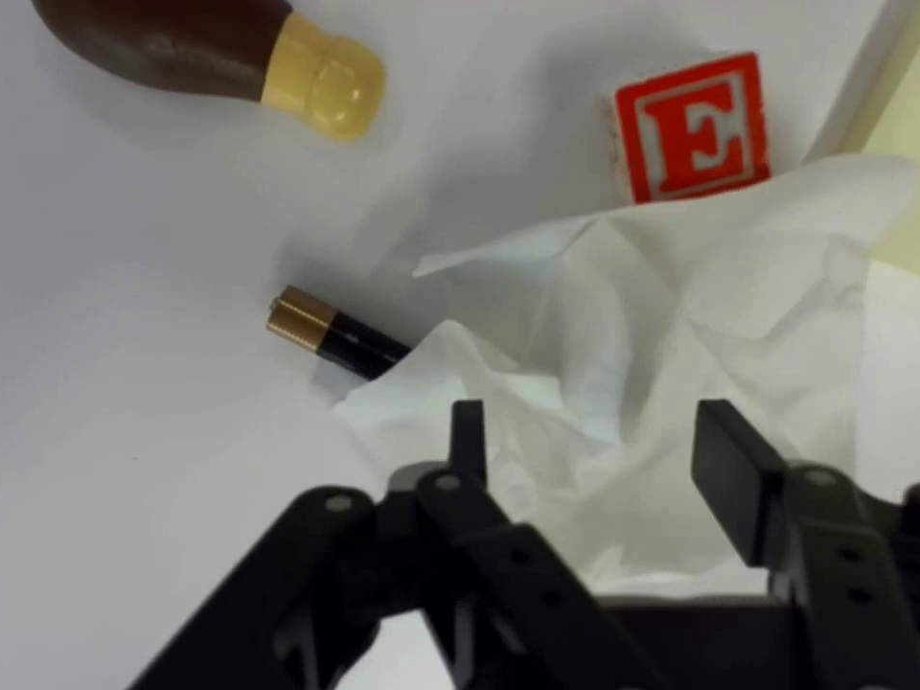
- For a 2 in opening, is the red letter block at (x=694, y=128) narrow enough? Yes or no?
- Yes
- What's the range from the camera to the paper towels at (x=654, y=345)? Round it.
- 7 in from the camera.
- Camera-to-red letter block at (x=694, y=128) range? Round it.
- 6 in, roughly.
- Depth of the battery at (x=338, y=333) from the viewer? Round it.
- Somewhere near 8 in.
